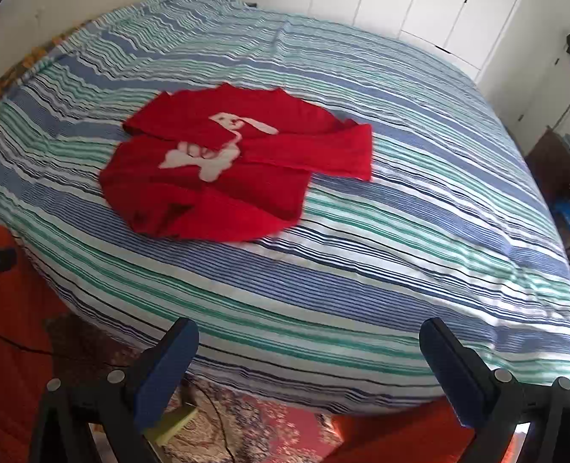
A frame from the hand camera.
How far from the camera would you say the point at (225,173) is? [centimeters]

38.8 centimetres

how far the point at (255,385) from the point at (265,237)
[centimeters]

18.0 centimetres

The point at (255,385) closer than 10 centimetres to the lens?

no

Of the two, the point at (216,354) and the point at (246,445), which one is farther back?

the point at (246,445)

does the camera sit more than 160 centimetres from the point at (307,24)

no

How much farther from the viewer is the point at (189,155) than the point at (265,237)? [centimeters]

7.4 centimetres

